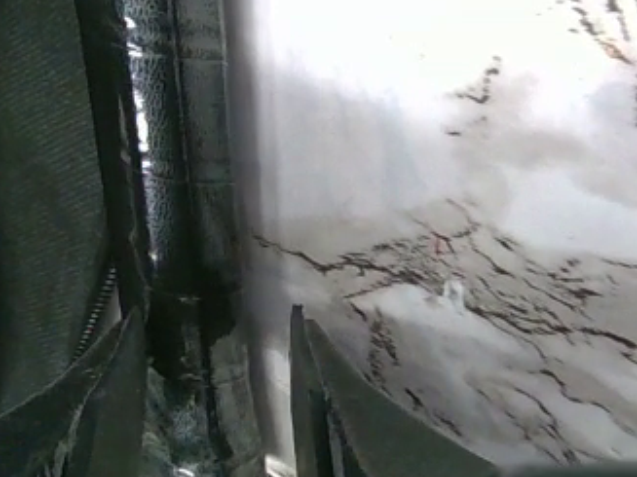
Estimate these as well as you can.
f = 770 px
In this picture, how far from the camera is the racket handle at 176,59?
~129 mm
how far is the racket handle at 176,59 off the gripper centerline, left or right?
Left: 6 mm
